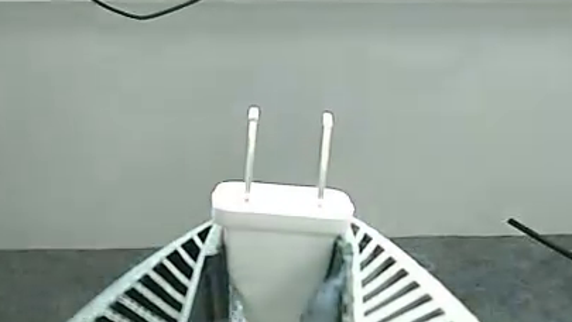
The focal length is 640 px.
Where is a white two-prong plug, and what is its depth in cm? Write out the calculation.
Location: (281, 228)
Opposite edges: (214, 222), (326, 266)
Size in pixels = sqrt((326 - 214)^2 + (266 - 222)^2) = 120 px
Physical size: about 2.4 cm
Depth = focal length * physical size / size in pixels = 640 * 2.4 / 120 = 12.8 cm
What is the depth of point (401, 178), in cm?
52.6
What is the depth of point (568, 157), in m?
0.525
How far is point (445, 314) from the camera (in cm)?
9.9
